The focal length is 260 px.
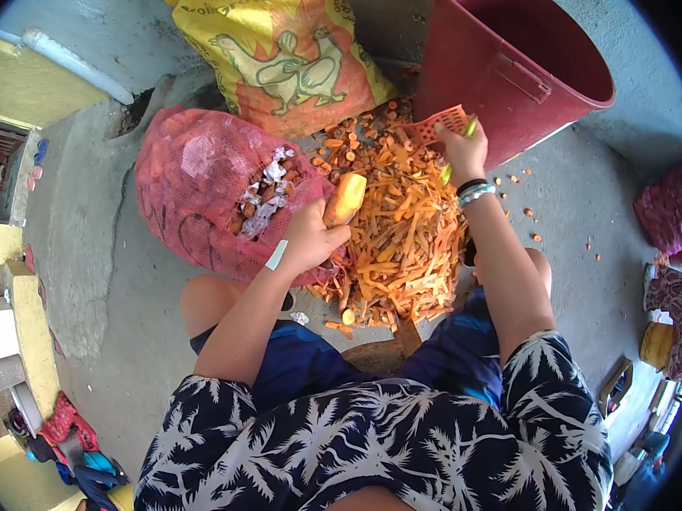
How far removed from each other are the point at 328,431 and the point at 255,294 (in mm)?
170

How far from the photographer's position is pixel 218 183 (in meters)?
0.60

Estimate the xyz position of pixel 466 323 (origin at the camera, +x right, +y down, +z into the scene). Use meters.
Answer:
(0.190, 0.101, 0.354)

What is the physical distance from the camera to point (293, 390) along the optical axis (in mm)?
341

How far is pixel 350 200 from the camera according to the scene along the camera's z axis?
322mm

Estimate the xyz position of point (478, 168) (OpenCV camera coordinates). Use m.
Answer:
(0.182, -0.113, 0.295)

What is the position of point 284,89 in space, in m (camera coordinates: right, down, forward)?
(-0.129, -0.410, 0.538)

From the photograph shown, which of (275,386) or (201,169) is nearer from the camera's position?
(275,386)

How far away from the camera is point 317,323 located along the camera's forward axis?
795 mm

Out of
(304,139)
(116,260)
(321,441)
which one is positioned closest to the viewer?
(321,441)

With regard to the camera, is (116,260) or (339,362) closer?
(339,362)

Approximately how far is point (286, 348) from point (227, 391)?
6.15 inches

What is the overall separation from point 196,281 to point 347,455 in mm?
333

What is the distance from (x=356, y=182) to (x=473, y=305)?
0.25m

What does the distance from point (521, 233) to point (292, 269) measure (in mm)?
812

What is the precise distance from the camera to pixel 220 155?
0.60 meters

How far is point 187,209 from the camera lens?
0.59 m

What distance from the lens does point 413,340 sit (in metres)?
0.56

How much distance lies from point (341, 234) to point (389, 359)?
0.981ft

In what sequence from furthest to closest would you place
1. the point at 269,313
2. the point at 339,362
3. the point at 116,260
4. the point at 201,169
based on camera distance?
the point at 116,260
the point at 201,169
the point at 339,362
the point at 269,313

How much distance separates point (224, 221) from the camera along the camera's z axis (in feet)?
2.07

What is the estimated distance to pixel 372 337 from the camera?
30.41 inches
